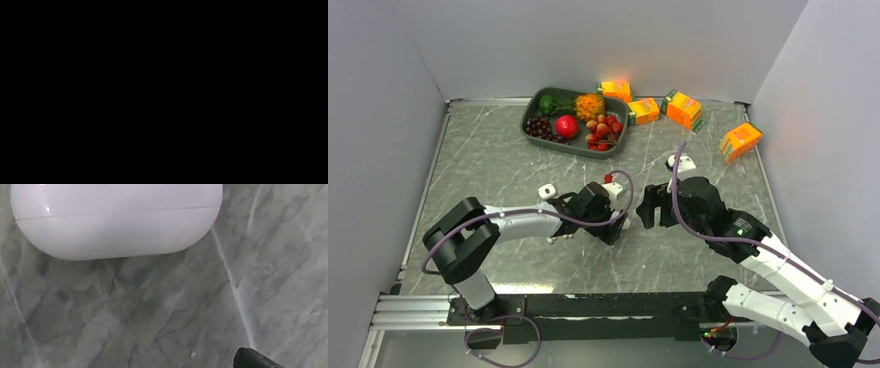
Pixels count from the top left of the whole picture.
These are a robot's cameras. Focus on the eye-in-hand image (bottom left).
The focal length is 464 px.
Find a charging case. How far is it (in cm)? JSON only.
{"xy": [117, 192], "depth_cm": 13.8}
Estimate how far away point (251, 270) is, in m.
0.18
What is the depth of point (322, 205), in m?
0.18
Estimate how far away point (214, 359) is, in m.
0.18
